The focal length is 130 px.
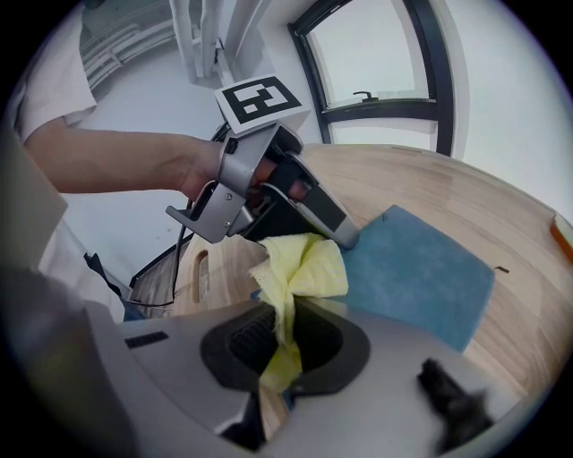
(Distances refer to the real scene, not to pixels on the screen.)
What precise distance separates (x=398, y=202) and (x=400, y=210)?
47 millimetres

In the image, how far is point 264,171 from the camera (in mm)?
106

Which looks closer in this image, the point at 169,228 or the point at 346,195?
the point at 346,195

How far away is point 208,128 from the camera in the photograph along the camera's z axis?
1285mm

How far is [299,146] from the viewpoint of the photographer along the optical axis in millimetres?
91

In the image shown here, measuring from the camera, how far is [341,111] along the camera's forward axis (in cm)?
76.1

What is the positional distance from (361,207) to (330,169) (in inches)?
7.99

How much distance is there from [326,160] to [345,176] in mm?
172

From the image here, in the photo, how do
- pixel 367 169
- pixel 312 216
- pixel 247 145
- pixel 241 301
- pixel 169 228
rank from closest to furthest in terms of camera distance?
pixel 247 145
pixel 312 216
pixel 241 301
pixel 367 169
pixel 169 228

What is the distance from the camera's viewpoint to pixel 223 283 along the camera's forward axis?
163 millimetres

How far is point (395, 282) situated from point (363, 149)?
50.7 centimetres

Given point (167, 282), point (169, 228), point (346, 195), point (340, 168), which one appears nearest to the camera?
point (346, 195)

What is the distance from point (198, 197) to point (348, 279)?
153mm

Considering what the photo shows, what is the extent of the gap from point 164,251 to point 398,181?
2.680 meters

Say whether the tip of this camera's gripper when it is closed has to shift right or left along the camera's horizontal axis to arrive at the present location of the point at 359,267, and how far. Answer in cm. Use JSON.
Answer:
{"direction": "right", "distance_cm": 7.3}

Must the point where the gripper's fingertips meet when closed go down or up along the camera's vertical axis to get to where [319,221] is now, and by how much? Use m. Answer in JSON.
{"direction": "up", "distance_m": 0.059}

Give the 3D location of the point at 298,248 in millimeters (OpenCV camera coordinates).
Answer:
(8, 17, 116)

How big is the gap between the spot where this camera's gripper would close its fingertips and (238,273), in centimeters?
8.7

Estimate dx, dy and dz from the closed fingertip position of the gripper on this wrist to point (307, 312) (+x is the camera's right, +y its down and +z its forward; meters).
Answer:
(0.019, 0.004, -0.024)

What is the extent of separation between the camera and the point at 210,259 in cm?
20.9

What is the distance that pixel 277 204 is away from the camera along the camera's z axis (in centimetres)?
14.8

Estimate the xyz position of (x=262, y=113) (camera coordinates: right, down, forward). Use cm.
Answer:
(-2.0, -8.7, 8.3)

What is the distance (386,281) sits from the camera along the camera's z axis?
9.7cm

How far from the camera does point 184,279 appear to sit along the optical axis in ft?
0.626

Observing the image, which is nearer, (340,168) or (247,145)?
(247,145)

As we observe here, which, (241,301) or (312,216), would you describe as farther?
(241,301)

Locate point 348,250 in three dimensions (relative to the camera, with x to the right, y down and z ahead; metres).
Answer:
(0.061, 0.023, 0.133)
